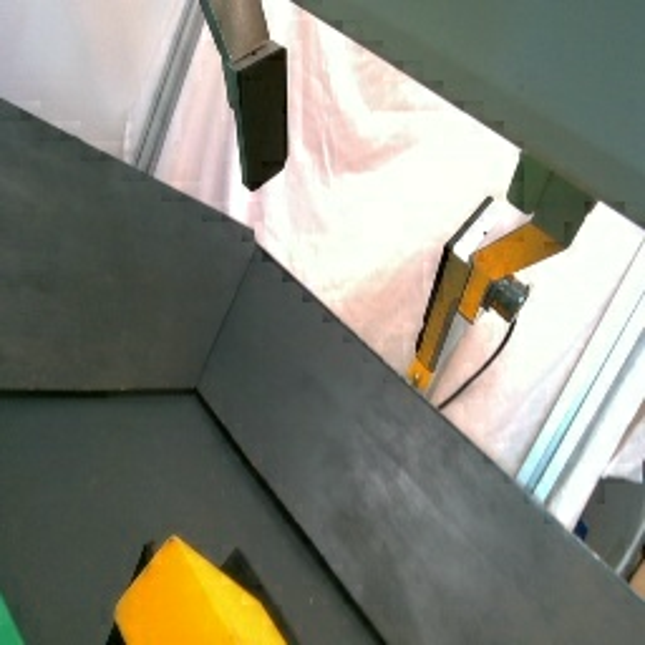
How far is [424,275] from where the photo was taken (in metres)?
0.60

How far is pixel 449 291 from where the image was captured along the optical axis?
0.382ft

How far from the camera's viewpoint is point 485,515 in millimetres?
429

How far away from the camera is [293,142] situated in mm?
789

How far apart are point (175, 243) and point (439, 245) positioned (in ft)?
1.24

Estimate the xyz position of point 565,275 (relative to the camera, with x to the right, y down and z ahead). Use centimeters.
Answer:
(33.5, -4.9, 52.1)

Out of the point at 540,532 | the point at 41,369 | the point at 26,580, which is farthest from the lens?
the point at 540,532

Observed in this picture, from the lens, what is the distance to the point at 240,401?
0.51m

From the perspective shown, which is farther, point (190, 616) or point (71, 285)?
point (71, 285)

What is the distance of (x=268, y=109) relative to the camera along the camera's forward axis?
5.56 inches

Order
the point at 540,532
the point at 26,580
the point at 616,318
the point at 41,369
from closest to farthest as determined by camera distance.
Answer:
the point at 26,580 < the point at 41,369 < the point at 540,532 < the point at 616,318

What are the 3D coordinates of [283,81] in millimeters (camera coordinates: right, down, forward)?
(-11, -65, 139)

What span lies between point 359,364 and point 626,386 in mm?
313

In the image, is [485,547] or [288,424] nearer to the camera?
[485,547]

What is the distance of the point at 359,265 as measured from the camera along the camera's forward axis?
667mm

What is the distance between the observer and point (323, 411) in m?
0.50

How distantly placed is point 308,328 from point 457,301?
0.45 meters

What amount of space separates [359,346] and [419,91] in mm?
364

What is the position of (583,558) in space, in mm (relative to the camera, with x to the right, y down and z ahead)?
(279, 182, 406)

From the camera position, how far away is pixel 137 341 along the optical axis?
1.481ft

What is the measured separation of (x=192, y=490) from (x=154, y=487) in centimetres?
3.9

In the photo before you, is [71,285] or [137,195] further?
[137,195]

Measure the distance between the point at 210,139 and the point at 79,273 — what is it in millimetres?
535
